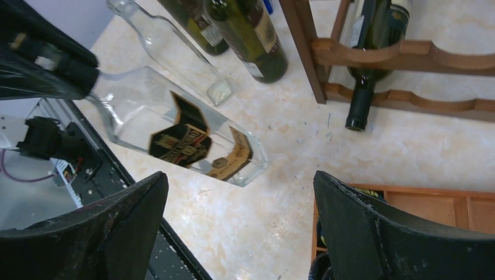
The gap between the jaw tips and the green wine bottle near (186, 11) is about 388 mm.
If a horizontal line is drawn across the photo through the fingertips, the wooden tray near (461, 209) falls below it.
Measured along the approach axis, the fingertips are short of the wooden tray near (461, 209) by 49 mm.
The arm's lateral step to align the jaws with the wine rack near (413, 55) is 172 mm right.
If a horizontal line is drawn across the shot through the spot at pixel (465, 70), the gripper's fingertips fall below it.
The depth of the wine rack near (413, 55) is 252 mm.
